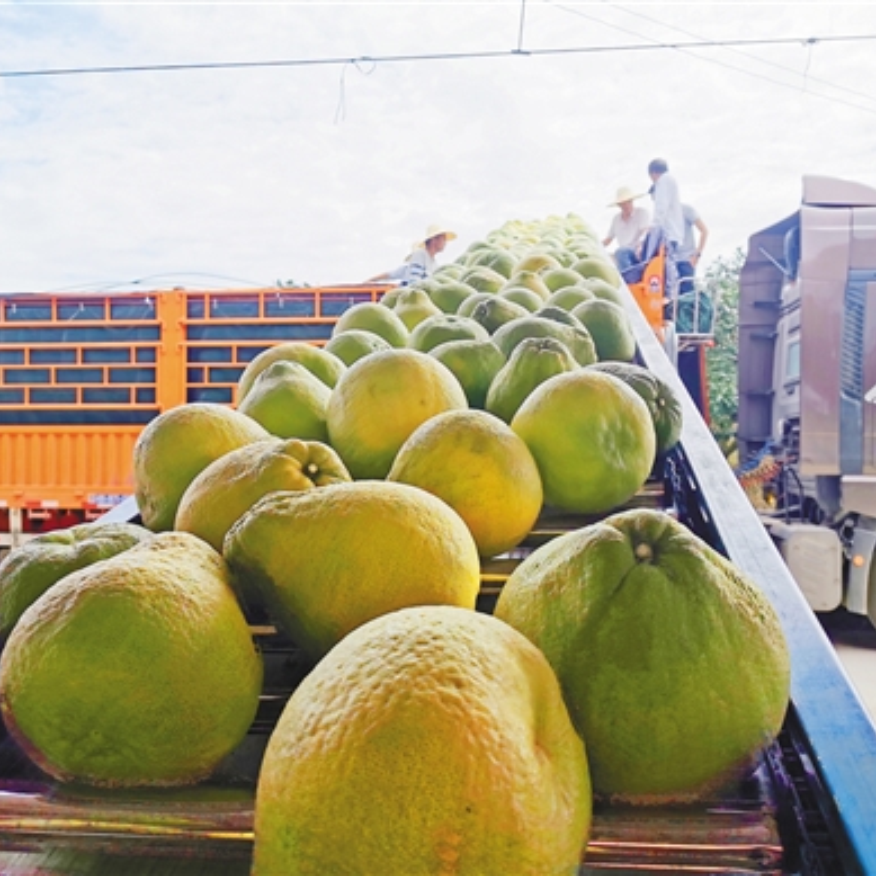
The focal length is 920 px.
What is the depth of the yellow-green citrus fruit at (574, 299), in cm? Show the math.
Endpoints: (552, 305), (584, 285)
True size: about 10.6 cm
Size in the image = sqrt((584 - 552)^2 + (305 - 285)^2) = 38 px
Distance = focal length * true size / size in the image = 920 * 10.6 / 38 = 256.6 cm
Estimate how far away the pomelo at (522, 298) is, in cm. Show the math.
Endpoints: (506, 288), (542, 308)
True size: about 11.5 cm
Size in the image = sqrt((542 - 506)^2 + (308 - 288)^2) = 41 px
Distance = focal length * true size / size in the image = 920 * 11.5 / 41 = 258.0 cm
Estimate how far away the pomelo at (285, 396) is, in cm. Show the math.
Endpoints: (241, 401), (329, 401)
True size: about 15.5 cm
Size in the image = 329 - 241 = 88 px
Distance = focal length * true size / size in the image = 920 * 15.5 / 88 = 162.0 cm
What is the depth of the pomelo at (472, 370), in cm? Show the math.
Endpoints: (435, 346), (483, 408)
True size: about 15.6 cm
Size in the image = sqrt((483 - 435)^2 + (408 - 346)^2) = 78 px
Distance = focal length * true size / size in the image = 920 * 15.6 / 78 = 184.0 cm
